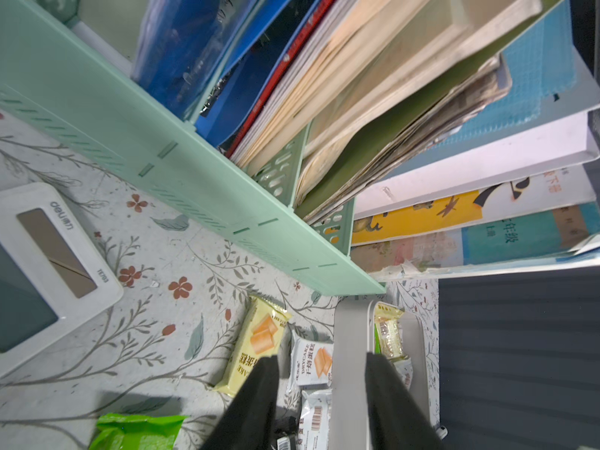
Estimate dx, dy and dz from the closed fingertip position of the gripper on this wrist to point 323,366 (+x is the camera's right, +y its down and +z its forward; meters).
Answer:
(0.020, 0.102, 0.193)

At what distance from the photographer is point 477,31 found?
0.118 metres

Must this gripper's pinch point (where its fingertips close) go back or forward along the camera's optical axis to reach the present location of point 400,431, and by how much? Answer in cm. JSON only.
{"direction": "back", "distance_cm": 3.6}

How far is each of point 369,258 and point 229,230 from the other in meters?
0.152

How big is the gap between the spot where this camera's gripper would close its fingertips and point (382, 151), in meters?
0.135

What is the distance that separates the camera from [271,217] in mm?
196

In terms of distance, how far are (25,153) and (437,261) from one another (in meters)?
0.304

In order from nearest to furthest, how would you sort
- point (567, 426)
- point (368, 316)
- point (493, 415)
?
point (368, 316) → point (567, 426) → point (493, 415)

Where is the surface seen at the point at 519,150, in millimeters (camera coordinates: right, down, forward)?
(179, -57, 191)

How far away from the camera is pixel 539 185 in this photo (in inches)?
7.66

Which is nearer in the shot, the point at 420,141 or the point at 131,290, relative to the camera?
the point at 420,141

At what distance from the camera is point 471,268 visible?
0.204m

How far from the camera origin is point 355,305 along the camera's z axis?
1.087 feet

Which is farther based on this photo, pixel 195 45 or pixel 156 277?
pixel 156 277

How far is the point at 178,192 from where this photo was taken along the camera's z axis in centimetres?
19.3

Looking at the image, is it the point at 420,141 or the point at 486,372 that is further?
the point at 486,372

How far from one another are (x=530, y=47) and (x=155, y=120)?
0.704 feet

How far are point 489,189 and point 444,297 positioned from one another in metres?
0.658

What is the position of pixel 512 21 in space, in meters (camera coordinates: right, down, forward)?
(0.100, -0.090, 0.111)

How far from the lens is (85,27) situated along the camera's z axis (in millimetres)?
189

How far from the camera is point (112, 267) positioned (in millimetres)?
180

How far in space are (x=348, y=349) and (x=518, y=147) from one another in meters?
0.266

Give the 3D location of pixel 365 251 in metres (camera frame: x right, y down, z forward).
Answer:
(0.077, 0.030, 0.290)

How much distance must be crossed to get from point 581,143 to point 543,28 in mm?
94

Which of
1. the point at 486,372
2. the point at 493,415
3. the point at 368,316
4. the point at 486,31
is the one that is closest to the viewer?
the point at 486,31

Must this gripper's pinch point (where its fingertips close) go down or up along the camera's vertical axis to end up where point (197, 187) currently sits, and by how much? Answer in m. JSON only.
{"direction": "up", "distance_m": 0.075}

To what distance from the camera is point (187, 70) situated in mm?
151
